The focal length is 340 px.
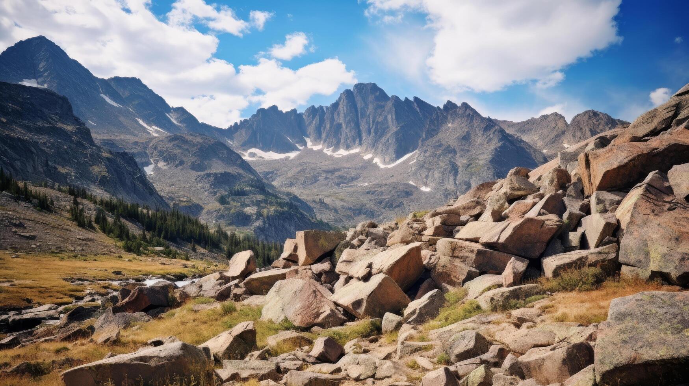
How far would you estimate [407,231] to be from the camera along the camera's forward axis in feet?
90.7

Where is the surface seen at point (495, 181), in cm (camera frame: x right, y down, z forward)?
(1609, -119, 3653)

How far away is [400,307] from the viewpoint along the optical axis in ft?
67.1

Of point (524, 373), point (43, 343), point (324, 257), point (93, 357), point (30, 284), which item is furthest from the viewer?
point (30, 284)

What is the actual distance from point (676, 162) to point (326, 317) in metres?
22.4

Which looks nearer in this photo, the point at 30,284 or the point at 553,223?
the point at 553,223

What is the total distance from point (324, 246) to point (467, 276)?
13.9 meters

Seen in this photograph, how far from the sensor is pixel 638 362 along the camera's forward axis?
8016 millimetres

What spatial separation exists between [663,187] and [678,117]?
9.63m

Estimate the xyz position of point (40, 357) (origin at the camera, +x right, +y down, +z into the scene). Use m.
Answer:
(-14.39, 7.76, 16.25)

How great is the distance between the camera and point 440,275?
2239 centimetres

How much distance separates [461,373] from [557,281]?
9.36 metres

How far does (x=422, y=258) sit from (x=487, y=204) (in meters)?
9.18

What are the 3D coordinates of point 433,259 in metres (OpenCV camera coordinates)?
(6.05, 4.53, 23.45)

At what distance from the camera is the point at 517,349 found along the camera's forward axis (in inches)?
456

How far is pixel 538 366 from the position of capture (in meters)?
9.79

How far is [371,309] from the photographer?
64.8 feet

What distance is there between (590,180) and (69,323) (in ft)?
128

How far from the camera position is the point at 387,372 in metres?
11.8

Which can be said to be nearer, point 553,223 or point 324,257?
point 553,223

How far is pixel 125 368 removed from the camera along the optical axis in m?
10.8

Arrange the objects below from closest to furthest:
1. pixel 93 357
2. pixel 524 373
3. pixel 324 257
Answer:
pixel 524 373, pixel 93 357, pixel 324 257

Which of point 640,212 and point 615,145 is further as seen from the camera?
point 615,145
